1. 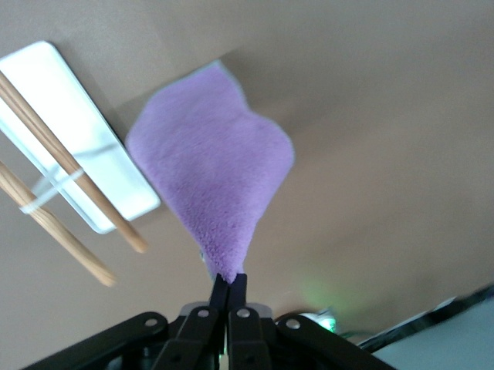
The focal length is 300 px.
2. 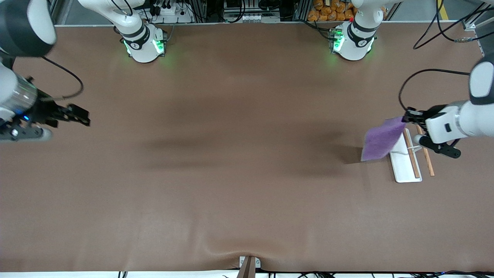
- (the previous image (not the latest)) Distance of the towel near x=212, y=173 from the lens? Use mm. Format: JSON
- {"value_mm": 182}
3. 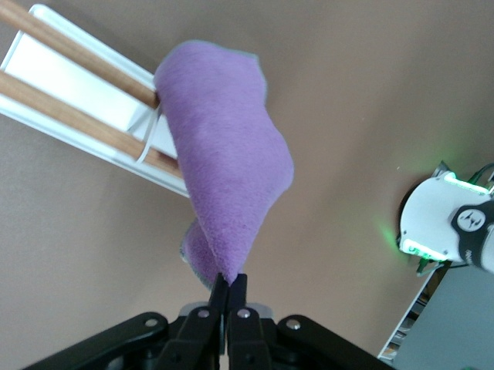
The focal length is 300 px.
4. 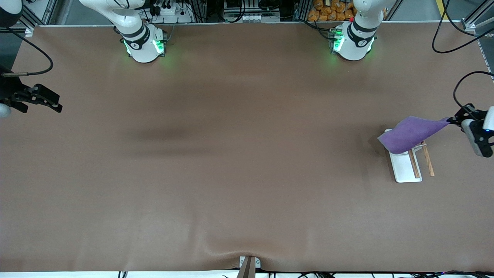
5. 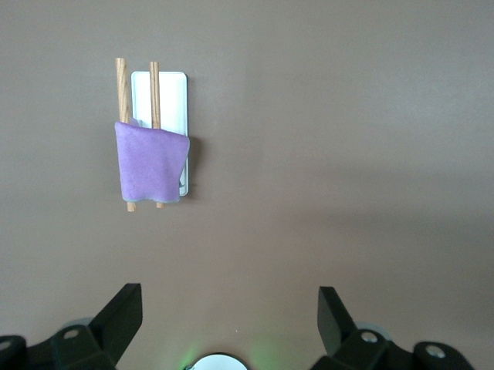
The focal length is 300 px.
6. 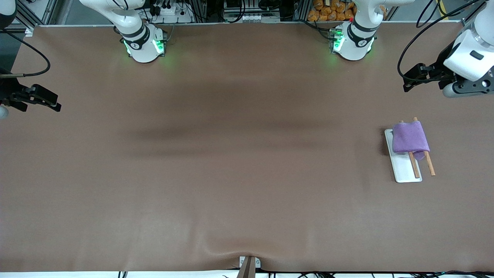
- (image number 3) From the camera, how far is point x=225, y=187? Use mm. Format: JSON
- {"value_mm": 163}
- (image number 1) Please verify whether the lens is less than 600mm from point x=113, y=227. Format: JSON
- {"value": true}
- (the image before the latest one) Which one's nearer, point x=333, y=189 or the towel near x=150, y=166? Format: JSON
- {"value": "towel near x=150, y=166"}
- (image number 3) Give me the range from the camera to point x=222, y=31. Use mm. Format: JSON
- {"value_mm": 346}
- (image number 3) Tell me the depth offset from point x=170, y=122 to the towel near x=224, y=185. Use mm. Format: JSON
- {"value_mm": -34}
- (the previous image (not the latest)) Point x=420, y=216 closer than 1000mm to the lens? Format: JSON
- {"value": true}
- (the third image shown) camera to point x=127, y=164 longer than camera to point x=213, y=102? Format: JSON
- {"value": true}
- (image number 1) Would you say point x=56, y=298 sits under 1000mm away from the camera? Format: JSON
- {"value": true}
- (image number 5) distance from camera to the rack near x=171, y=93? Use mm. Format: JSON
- {"value_mm": 567}
